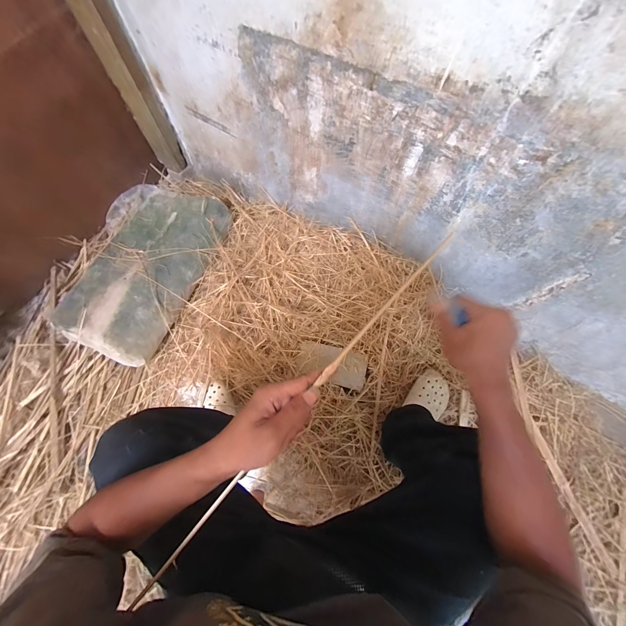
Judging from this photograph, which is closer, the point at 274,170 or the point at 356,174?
the point at 356,174

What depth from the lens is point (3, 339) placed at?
90.2 cm

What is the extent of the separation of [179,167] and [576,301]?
1348 millimetres

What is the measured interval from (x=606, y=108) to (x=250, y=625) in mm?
753

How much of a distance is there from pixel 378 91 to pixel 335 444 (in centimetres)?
83.6

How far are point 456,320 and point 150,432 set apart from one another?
431 millimetres

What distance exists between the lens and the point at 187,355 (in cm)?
88.0

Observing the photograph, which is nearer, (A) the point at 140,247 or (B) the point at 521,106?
(B) the point at 521,106

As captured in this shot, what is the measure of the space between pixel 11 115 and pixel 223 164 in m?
0.56

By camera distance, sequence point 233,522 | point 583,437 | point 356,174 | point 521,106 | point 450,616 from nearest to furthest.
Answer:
point 450,616 → point 521,106 → point 233,522 → point 356,174 → point 583,437

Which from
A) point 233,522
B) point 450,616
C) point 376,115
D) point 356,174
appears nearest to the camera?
point 450,616

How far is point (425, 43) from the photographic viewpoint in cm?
43.3

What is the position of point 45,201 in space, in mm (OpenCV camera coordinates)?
(-945, -394, 991)

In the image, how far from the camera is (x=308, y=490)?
30.72 inches

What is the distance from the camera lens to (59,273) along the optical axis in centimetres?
97.7

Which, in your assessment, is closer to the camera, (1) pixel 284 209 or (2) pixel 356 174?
(2) pixel 356 174

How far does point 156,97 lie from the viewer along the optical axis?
89.5cm

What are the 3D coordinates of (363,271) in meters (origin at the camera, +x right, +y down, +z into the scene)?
(0.156, -0.128, 0.872)

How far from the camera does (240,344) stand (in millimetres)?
843

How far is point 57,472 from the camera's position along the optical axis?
0.76m

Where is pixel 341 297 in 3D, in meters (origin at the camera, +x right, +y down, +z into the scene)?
(0.088, -0.049, 0.864)

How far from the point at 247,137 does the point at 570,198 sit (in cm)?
77.7

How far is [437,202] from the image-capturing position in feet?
2.11
